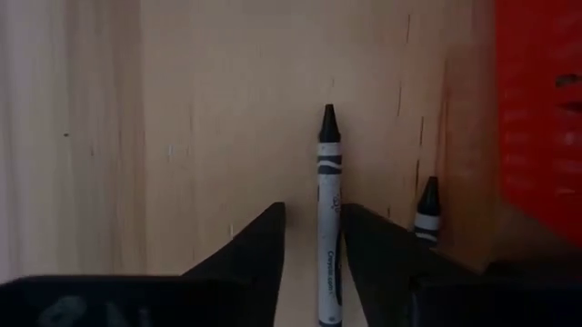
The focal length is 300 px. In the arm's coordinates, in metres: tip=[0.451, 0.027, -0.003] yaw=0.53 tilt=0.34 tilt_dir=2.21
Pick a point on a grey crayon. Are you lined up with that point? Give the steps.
Grey crayon: pixel (330, 137)
Where the gripper would land: (320, 217)
Offset right in the picture ≈ 0.003 m
Offset up in the picture ≈ 0.028 m
Picture right, in the arm's axes = (cos(yaw), sin(yaw)) = (cos(0.53), sin(0.53)) = (0.863, 0.506)
Picture up, in the arm's axes = (-sin(yaw), cos(yaw)) = (-0.506, 0.863)
Move = offset right · picture right + offset up · picture up = 0.003 · (0.863, 0.506) + 0.028 · (-0.506, 0.863) = (-0.012, 0.026) m
Target = tip + move = (0.451, 0.027) + (-0.012, 0.026) = (0.439, 0.053) m
Length of the move = √((-0.012)² + 0.026²) = 0.029 m
Lined up (within 0.02 m)? 0.029 ≥ 0.02, so no
